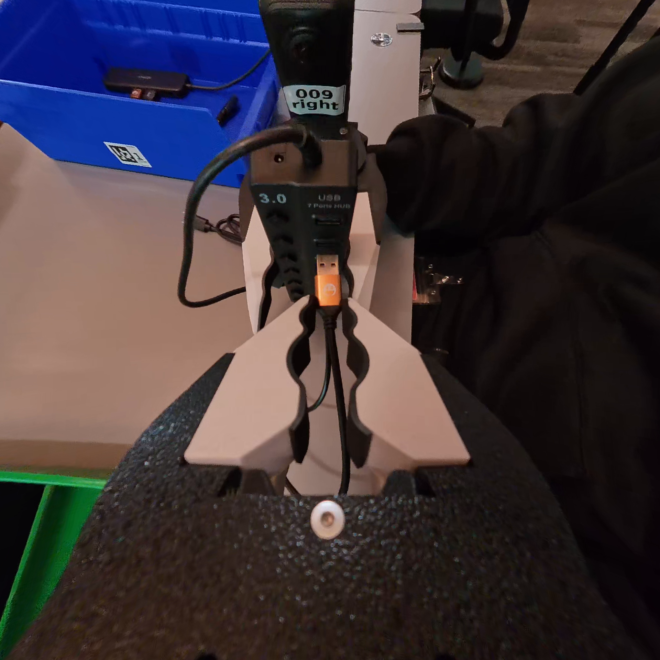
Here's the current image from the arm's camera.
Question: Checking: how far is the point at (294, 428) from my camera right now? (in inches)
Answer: 2.8

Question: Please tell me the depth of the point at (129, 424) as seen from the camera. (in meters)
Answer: 0.266

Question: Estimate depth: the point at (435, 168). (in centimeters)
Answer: 28.4

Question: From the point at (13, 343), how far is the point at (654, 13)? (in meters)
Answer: 3.468

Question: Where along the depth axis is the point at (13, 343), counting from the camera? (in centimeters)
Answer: 29.1

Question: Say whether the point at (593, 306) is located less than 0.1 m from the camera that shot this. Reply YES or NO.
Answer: NO

